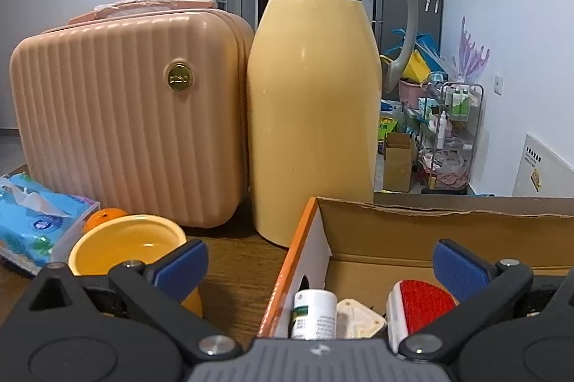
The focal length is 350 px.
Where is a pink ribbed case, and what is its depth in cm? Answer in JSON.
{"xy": [106, 129], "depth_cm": 32.2}
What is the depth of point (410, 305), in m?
0.223
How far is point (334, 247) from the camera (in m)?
0.343
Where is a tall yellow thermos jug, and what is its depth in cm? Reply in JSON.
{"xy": [316, 75], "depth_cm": 30.8}
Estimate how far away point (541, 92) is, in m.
1.207
